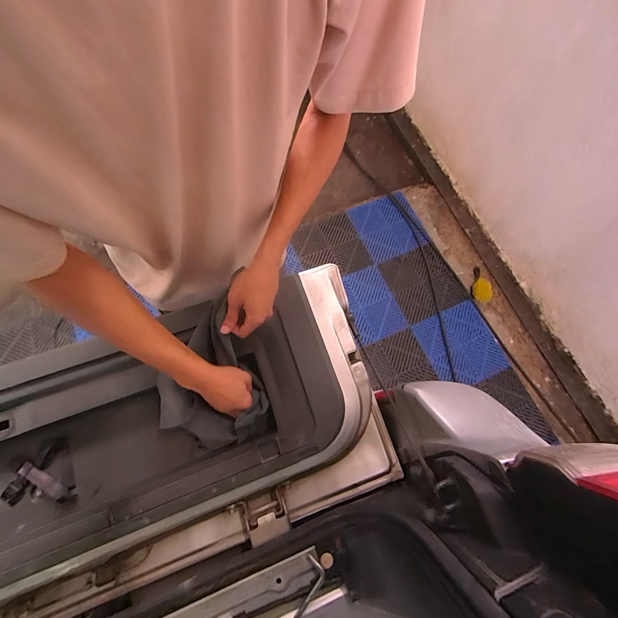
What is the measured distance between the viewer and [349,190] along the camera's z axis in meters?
1.803

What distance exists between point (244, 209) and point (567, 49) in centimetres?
149.1

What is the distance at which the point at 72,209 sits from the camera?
0.260 m

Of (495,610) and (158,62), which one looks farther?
(495,610)

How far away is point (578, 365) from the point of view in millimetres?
1391

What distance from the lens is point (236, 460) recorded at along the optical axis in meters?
0.481

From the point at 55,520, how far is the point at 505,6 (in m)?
2.303

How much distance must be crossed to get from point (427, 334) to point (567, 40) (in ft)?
4.139

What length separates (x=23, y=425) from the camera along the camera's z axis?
48.3cm

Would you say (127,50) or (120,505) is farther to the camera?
(120,505)

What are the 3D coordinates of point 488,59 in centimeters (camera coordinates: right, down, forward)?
(88.4, -122.9, 132.8)

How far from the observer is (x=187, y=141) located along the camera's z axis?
0.261m

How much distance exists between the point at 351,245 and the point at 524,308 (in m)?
1.017

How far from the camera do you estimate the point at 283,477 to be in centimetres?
47.3

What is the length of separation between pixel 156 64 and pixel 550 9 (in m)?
1.711

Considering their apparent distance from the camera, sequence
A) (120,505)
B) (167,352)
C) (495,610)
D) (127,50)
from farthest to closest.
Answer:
1. (120,505)
2. (167,352)
3. (495,610)
4. (127,50)

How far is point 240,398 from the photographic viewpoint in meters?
0.468

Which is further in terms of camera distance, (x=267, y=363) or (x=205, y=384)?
(x=267, y=363)

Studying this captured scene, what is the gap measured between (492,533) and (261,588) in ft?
1.208

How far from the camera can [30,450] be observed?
19.28 inches

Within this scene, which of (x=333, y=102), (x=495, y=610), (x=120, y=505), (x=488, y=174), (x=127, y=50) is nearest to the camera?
(x=127, y=50)

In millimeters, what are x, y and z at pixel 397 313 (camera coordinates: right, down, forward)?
(486, 27, 1478)

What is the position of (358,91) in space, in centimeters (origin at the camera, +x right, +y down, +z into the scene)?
(6.2, -27.2, 33.7)
